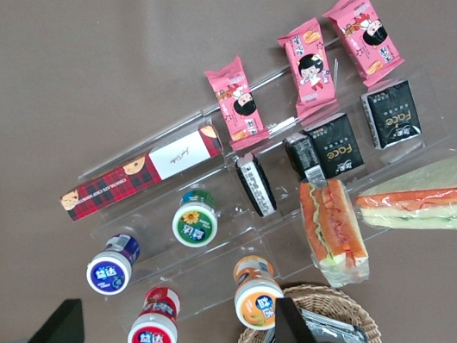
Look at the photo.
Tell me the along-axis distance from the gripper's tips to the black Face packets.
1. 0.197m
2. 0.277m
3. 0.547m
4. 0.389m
2

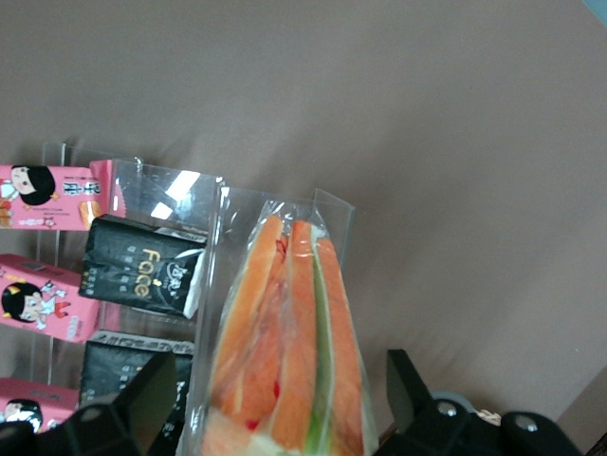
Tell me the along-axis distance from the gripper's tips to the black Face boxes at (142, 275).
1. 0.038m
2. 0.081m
2

